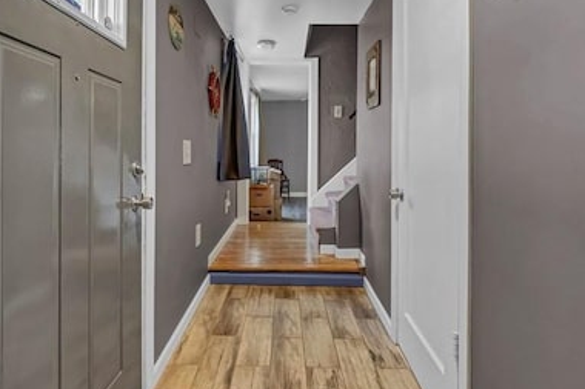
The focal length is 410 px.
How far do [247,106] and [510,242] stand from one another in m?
4.49

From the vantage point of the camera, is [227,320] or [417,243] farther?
[227,320]

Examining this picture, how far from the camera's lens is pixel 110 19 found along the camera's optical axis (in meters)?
1.40

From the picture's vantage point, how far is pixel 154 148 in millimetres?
1824

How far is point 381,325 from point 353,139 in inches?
87.6

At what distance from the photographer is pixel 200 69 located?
2.88 m

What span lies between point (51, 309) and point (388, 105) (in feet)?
6.60

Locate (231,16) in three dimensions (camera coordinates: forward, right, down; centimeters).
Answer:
(329, -51, -152)

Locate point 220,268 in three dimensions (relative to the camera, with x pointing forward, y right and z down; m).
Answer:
(3.31, -0.56, 0.56)

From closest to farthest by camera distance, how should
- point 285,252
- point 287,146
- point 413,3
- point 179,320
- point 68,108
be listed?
point 68,108
point 413,3
point 179,320
point 285,252
point 287,146

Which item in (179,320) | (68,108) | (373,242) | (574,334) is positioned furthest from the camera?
(373,242)

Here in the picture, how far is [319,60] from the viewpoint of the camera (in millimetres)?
4314

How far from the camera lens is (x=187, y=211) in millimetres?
2593

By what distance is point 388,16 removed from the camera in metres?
2.40

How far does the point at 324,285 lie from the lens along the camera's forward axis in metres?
3.28

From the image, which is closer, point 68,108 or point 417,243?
point 68,108

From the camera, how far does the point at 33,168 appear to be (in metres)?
0.99

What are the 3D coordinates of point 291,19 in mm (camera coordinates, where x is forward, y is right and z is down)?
(3320, -5, -1506)

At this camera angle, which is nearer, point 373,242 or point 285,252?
point 373,242

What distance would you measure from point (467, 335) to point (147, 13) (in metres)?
1.76

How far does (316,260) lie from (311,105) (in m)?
1.76

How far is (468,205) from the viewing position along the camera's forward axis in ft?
4.47

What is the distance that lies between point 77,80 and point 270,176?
496 cm
